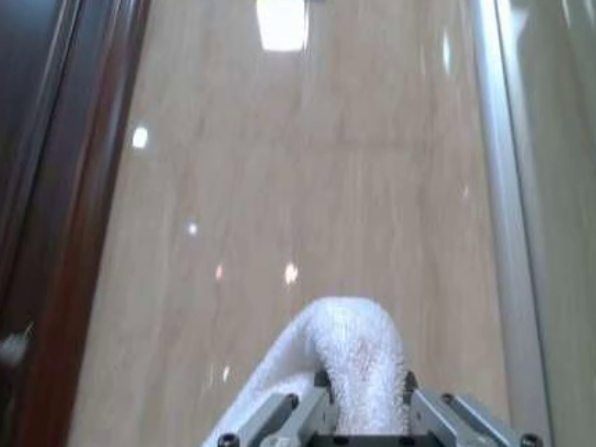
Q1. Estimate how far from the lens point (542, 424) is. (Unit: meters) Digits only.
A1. 0.490

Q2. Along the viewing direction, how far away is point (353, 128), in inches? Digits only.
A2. 26.8

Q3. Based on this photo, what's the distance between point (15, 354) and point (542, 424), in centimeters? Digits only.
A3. 68.6

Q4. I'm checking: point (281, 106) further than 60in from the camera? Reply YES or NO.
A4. NO.

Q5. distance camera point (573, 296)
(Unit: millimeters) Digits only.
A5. 556

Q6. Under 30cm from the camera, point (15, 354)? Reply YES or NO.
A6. NO.

